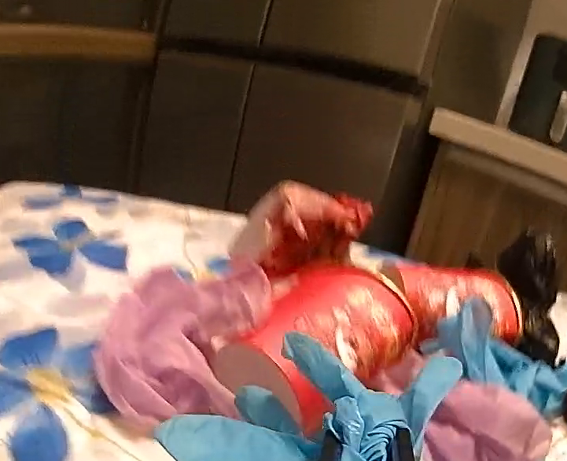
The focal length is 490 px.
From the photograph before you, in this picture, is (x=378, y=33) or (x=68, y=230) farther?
(x=378, y=33)

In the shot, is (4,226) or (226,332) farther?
(4,226)

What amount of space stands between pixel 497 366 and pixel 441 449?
0.215ft

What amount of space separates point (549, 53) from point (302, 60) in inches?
24.64

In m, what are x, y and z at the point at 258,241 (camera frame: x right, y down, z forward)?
(-0.015, 0.007, 0.293)

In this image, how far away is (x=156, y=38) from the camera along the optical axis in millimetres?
1202

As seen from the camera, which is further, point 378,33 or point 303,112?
point 303,112

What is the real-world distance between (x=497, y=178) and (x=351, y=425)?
856 mm

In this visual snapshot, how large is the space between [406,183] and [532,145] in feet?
0.839

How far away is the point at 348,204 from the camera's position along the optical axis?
0.298m

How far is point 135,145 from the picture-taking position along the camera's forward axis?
1293 millimetres

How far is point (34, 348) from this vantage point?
0.218 meters

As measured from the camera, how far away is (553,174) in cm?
77.8

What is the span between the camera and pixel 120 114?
1.253m

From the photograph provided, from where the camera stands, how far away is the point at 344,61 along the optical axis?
2.831 feet

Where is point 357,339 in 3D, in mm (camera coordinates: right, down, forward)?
(32, 47, 202)

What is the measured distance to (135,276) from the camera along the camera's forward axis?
1.044ft

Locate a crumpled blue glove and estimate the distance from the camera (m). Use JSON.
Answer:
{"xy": [248, 449], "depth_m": 0.124}
